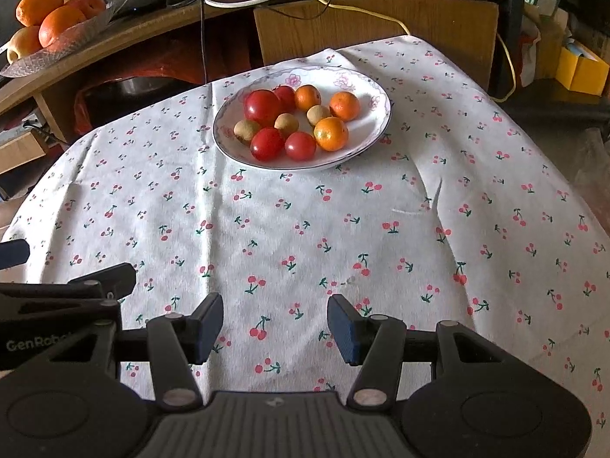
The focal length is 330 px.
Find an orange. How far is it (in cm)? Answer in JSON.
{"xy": [330, 132], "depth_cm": 27.8}
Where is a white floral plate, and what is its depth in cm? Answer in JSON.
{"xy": [226, 119], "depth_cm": 33.5}
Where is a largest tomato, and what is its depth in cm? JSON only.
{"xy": [262, 105], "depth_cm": 31.5}
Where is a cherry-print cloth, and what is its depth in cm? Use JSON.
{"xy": [453, 219], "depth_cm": 23.2}
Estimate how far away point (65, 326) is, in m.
0.094
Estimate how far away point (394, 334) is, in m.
0.083
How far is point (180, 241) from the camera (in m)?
0.283
